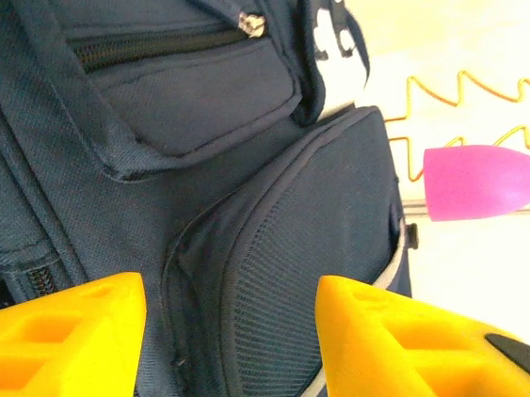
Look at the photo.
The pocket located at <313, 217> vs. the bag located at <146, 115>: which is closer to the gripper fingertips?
the bag
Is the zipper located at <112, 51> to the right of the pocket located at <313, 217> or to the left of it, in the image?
left
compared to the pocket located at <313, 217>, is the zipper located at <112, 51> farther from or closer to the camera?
closer
